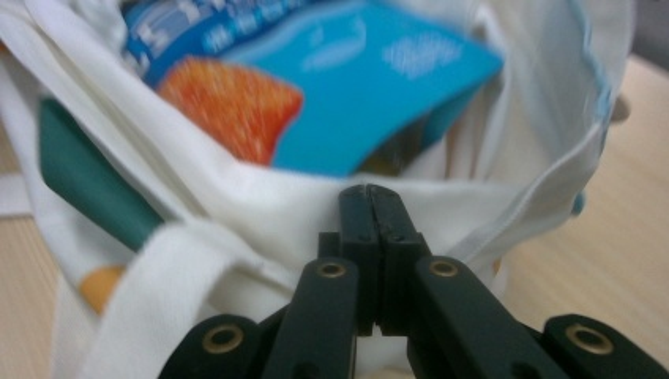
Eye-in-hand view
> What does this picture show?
It shows a black gripper in front of an open white cloth bag that holds blue packaging with an orange picture on it.
> depth check: point <65, 89> beyond point <297, 18>? (Y/N)
N
> What's the range from the camera to the point at <355, 95> (meters)?
0.126m
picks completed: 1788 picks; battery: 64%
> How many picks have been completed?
1788 picks have been completed.
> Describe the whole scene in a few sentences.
A white cloth bag with some green and orange on it sits on a light wooden surface. Inside it is blue packaging with an orange food picture on it, somewhat blurred. A black gripper with brass-coloured pivots reaches in from the bottom, its closed tips at the edge of the bag.
